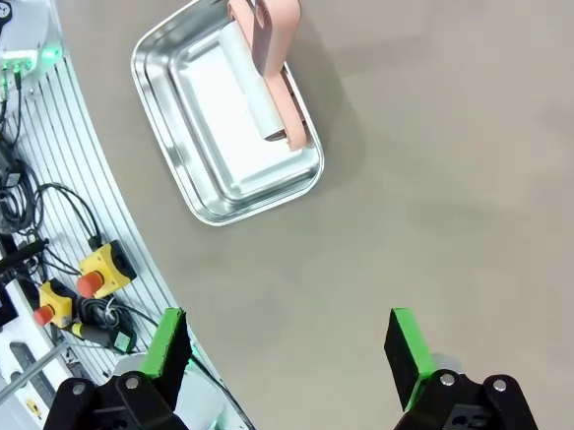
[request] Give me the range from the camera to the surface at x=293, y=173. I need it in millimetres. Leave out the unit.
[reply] 321
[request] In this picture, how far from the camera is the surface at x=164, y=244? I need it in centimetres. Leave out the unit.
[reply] 39
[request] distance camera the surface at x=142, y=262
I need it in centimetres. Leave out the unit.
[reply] 59
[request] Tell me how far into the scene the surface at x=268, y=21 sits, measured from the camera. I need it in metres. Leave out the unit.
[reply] 0.15
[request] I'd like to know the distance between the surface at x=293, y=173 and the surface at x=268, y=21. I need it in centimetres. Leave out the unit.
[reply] 18
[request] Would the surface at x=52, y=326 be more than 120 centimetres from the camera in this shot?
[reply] No.
